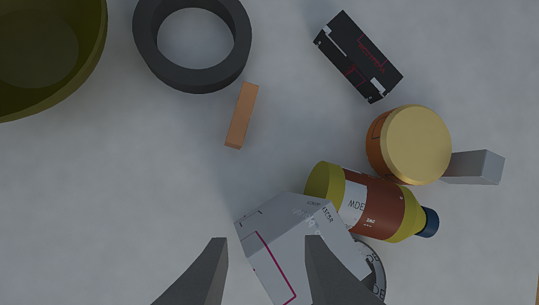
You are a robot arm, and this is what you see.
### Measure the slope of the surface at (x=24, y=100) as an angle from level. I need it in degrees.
Approx. 46 deg.

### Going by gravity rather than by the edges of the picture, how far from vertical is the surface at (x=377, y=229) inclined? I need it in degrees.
Approx. 49 deg.

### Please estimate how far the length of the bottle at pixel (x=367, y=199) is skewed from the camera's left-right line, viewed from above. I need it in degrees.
Approx. 16 deg.

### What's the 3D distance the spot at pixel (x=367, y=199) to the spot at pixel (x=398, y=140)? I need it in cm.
Approx. 8 centimeters.

